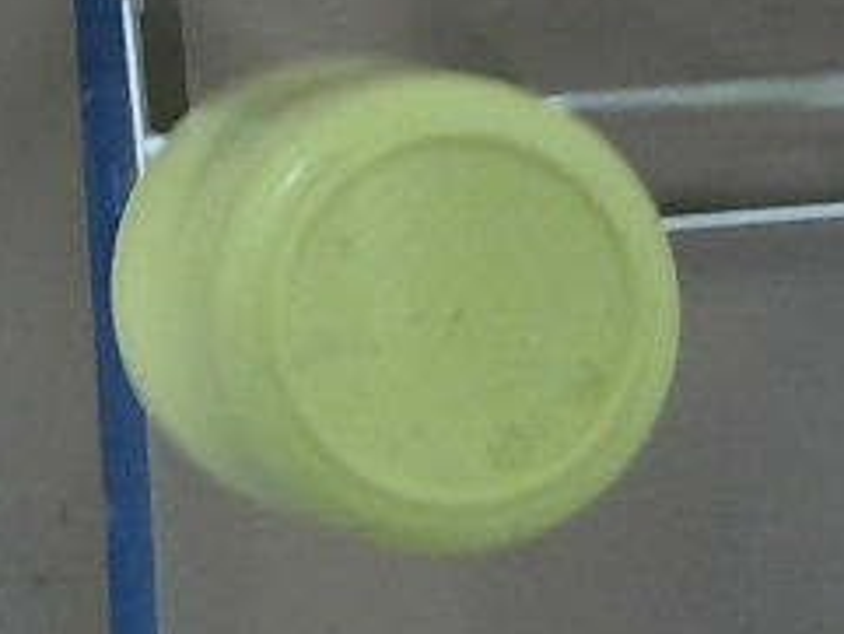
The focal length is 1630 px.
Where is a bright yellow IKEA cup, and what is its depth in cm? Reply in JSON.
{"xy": [400, 281], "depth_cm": 19.2}
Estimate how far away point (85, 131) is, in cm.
34.8
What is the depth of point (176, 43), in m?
0.348
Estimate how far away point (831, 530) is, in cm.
34.9
